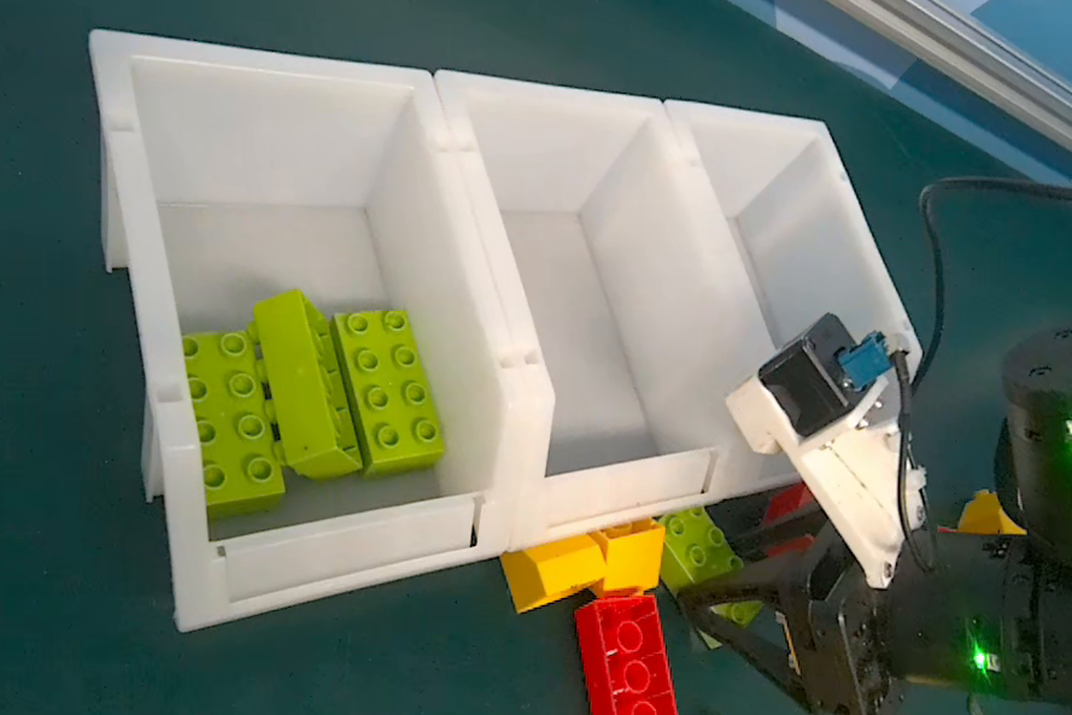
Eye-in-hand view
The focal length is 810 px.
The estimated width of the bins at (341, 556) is 12 centimeters.
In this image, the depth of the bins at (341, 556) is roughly 28 centimeters.
